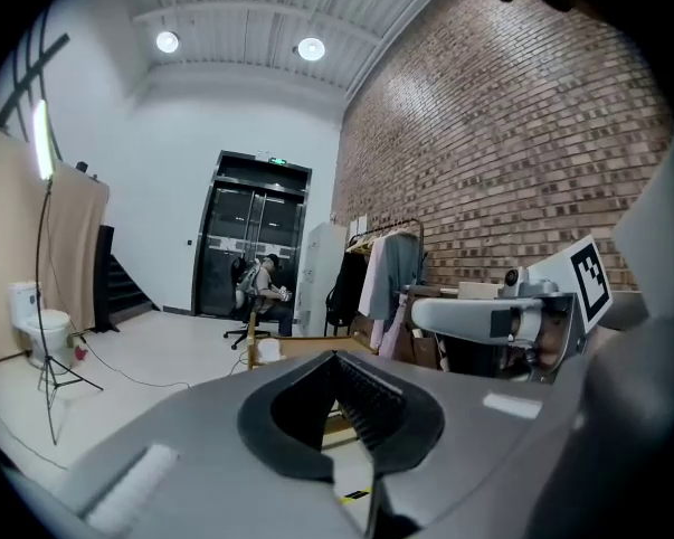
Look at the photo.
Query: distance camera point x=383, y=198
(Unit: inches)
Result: about 70.9 in
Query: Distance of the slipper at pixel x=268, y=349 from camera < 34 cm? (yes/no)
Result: no
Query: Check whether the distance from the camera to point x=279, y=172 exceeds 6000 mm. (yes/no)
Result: no
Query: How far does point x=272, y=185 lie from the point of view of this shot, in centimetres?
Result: about 300.0 cm
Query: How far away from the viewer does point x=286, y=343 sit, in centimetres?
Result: about 87.2 cm
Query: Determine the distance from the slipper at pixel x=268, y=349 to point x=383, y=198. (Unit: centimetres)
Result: about 181.7 cm
